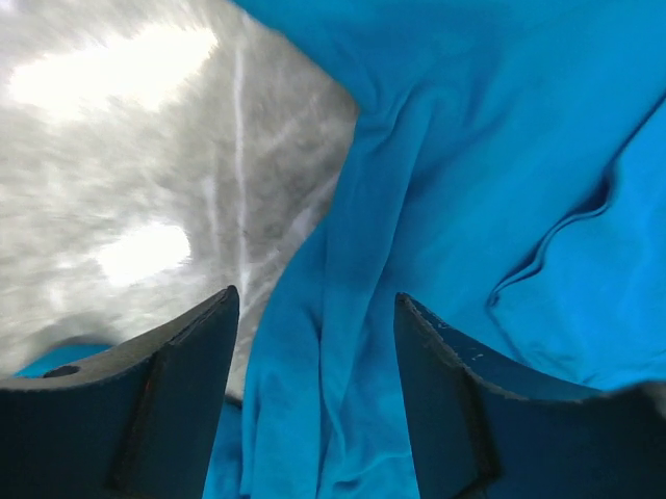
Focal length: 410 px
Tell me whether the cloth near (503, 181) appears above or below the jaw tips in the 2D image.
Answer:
In the 2D image, the cloth near (503, 181) is above the jaw tips.
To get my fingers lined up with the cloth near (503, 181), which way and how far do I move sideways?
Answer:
Approximately 0.085 metres right.
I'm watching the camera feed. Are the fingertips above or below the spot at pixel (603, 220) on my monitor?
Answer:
The fingertips appear below the spot at pixel (603, 220) in the photo.
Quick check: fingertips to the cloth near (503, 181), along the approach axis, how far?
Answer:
That'd be 0.066 metres.
